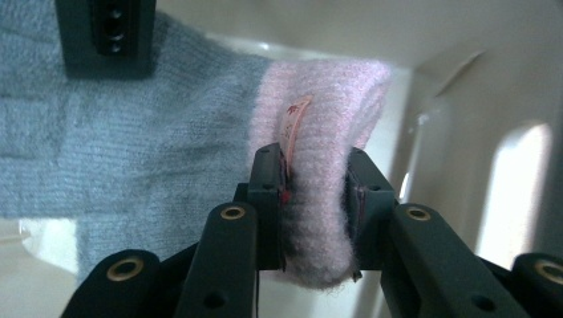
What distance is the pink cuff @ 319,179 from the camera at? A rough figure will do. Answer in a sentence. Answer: The pink cuff @ 319,179 has a depth from the camera of 3 inches.
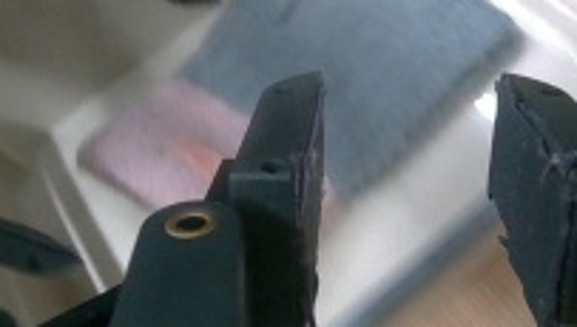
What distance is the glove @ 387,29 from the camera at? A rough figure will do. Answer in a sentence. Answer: The glove @ 387,29 has a depth from the camera of 10 inches.
